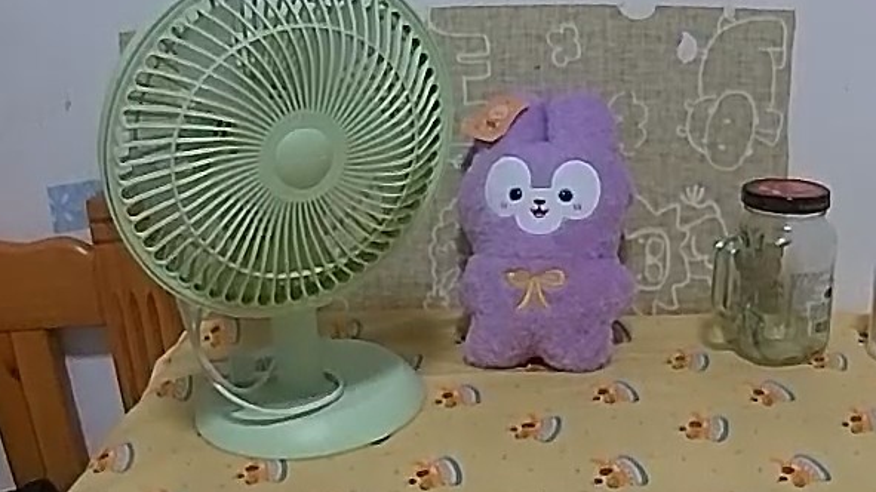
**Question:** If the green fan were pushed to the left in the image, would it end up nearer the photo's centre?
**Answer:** no

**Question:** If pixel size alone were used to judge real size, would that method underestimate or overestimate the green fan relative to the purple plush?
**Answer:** overestimate

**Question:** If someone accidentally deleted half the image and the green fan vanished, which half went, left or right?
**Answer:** left

